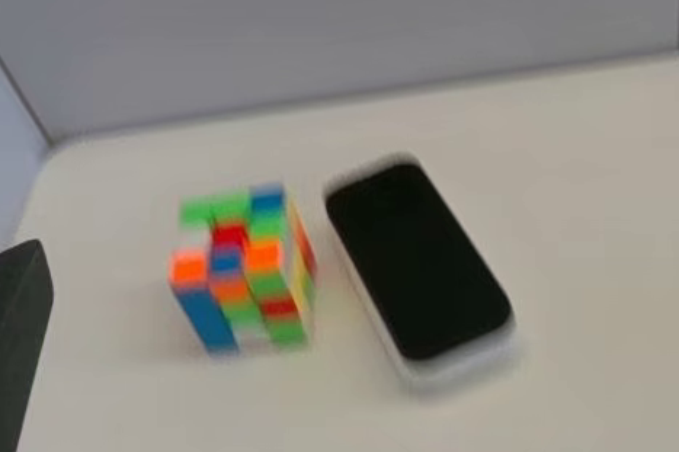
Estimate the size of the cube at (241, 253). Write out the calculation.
Real size ≈ 8.0 cm
Endpoints: (237, 192), (249, 348)
Size in the image = √((249 - 237)² + (348 - 192)²) = 156 px
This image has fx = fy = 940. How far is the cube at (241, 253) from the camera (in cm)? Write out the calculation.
Distance = focal length × real size / size in the image = 940 × 8.0 / 156 = 48.2 cm
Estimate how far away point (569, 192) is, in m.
0.507
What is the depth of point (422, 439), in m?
0.432
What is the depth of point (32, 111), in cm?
61.4
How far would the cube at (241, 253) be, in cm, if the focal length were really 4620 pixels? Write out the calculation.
Distance = focal length × real size / size in the image = 4620 × 8.0 / 156 = 236.9 cm
